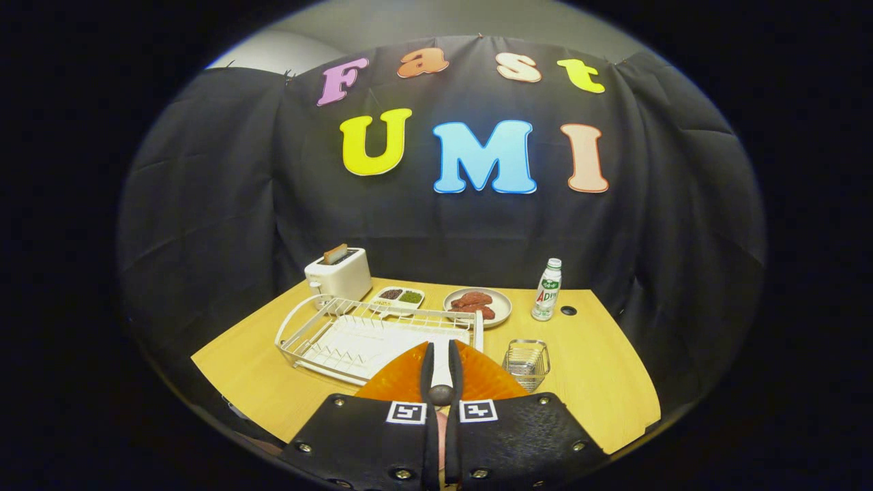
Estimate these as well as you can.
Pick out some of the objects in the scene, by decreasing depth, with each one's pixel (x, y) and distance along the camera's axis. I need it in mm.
1. yellow letter U: [355, 159], 776 mm
2. brown meat piece: [474, 297], 695 mm
3. blue letter M: [506, 148], 668 mm
4. white plate: [501, 306], 660 mm
5. white toaster: [349, 277], 655 mm
6. pink letter I: [587, 176], 633 mm
7. white bottle: [548, 288], 538 mm
8. white dish rack: [347, 340], 492 mm
9. metal wire basket: [528, 361], 390 mm

